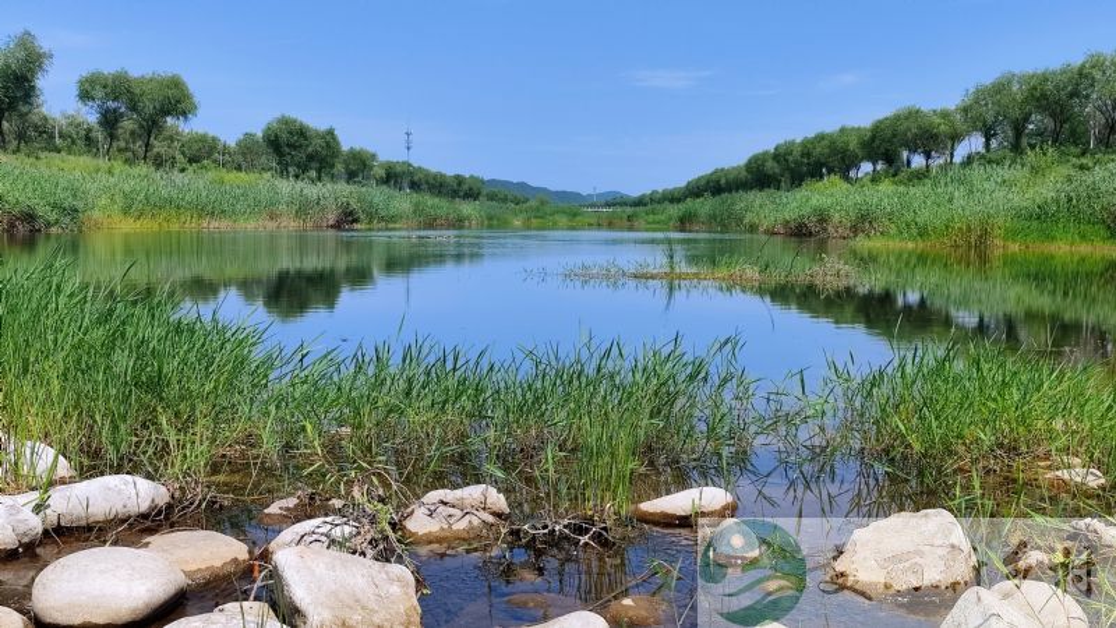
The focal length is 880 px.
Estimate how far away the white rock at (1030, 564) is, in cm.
411.3
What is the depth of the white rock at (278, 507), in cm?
523.0
